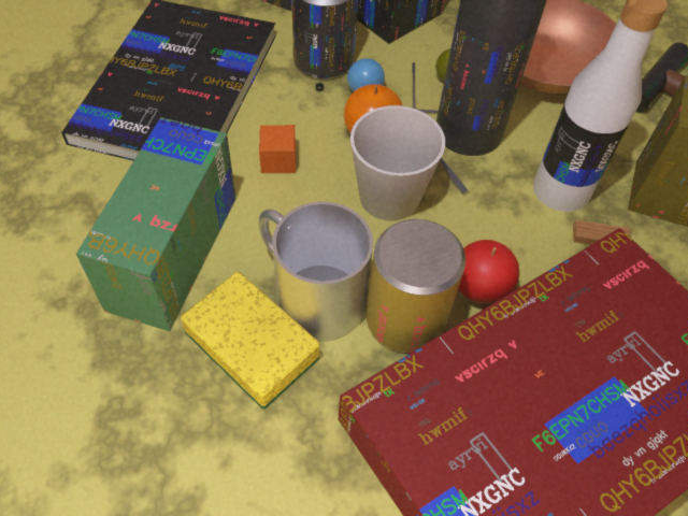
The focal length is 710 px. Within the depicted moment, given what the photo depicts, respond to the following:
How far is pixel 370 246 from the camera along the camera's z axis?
1.937 feet

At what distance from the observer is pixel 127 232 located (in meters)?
0.591

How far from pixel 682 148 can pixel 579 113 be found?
10.4cm

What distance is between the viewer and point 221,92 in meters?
0.798

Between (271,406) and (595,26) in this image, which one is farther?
(595,26)

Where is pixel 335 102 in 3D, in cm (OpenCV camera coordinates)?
(-1.0, -18.0, 82.4)

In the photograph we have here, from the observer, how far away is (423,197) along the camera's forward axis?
0.750 m

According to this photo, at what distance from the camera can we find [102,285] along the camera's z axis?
2.011 feet

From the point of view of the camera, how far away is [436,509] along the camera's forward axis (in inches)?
20.46

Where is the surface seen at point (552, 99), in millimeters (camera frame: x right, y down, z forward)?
(240, -184, 838)

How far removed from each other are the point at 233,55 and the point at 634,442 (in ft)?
1.926

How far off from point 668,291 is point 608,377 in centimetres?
10.7

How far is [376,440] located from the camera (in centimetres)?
54.6

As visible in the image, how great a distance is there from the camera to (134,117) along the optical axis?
2.533 feet

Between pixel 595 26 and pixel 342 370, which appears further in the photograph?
pixel 595 26

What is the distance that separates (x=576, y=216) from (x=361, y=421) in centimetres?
33.9

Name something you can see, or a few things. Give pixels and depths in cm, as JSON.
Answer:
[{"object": "book", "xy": [171, 77], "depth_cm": 80.9}, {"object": "cup", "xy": [395, 152], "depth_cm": 74.0}, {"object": "cube", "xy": [277, 148], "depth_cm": 73.2}, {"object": "box", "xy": [160, 224], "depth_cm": 59.8}]
